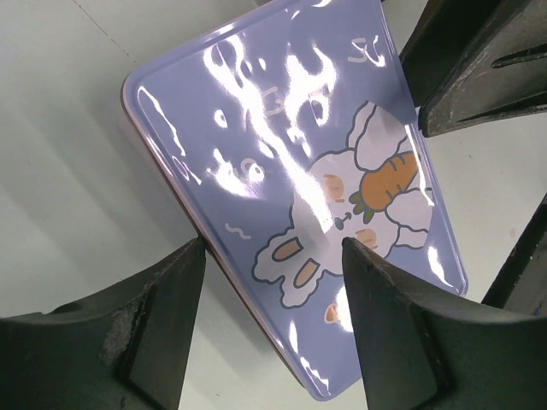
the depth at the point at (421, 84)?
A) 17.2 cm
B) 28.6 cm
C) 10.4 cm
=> A
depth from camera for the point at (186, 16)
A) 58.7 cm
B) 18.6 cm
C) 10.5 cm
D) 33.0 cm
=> B
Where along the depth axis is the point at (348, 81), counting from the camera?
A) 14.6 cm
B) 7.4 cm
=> A
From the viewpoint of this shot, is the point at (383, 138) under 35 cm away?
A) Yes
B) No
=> A
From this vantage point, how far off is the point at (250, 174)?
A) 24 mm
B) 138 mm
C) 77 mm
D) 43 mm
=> B
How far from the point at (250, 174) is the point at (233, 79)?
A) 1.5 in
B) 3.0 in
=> A
